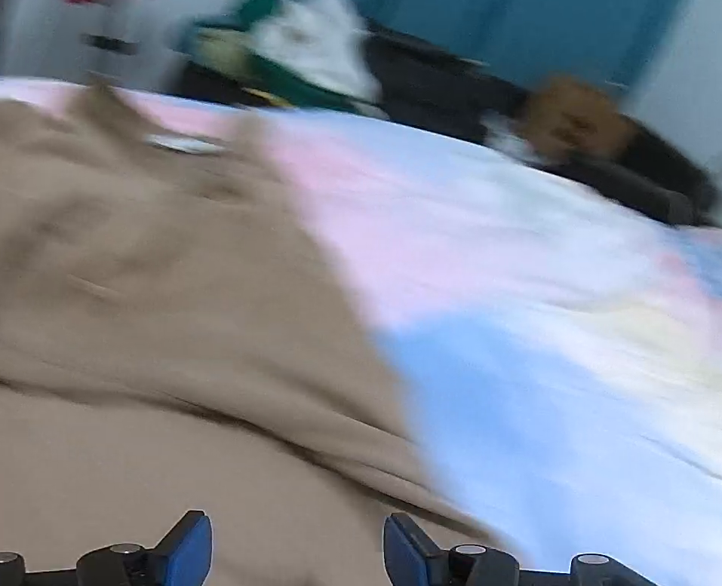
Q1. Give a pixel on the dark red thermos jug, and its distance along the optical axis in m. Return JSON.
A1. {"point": null, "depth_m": null}

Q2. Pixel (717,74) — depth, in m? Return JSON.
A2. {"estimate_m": 1.544}

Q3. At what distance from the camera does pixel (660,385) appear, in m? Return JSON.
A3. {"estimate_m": 0.486}

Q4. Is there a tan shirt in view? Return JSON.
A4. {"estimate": true}

